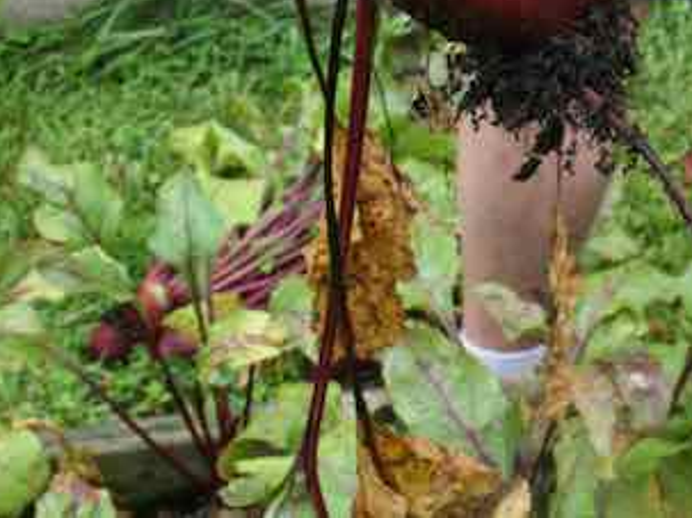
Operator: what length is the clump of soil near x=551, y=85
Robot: roughly 0.10m
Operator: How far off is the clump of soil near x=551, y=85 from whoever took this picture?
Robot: roughly 1.24m
